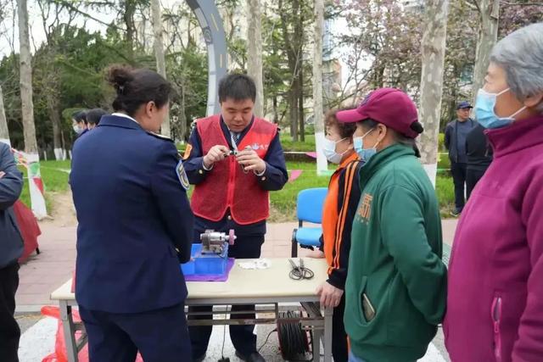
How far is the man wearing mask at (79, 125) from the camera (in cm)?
447.7
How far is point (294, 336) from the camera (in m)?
2.861
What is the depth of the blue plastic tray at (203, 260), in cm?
225.2
